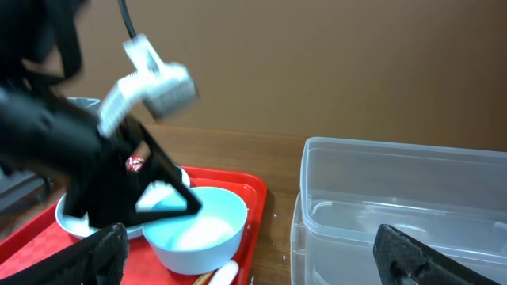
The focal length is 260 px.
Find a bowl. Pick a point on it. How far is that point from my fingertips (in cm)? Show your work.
Where the fingertips would meet: at (250, 236), depth ≈ 9.5 cm
Bowl: at (194, 241), depth ≈ 31.7 cm
Forward = object depth − fingertip depth = 31.7 − 9.5 = 22.2 cm
Right of the fingertips ≈ -7.0 cm
Down from the fingertips ≈ 8.9 cm
Total distance = √(forward² + right² + down²) = √(22.2² + (-7.0)² + 8.9²) = 24.9 cm
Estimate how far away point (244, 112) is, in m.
0.630
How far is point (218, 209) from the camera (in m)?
0.342
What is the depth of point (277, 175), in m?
0.471
